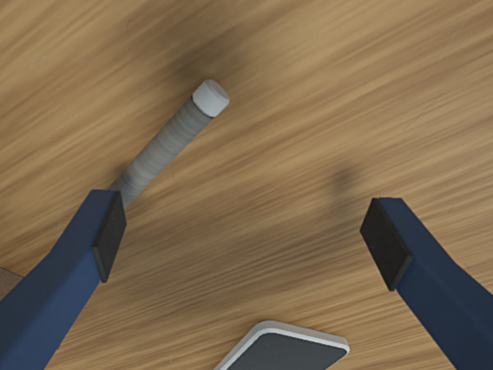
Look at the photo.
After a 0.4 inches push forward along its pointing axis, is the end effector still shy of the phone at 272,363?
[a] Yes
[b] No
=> a
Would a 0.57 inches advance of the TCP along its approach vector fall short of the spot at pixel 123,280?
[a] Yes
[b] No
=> a
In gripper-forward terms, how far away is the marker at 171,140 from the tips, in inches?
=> 0.8 inches
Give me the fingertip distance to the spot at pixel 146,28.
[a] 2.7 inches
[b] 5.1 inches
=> a
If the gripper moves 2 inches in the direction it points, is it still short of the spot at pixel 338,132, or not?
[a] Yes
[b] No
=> b
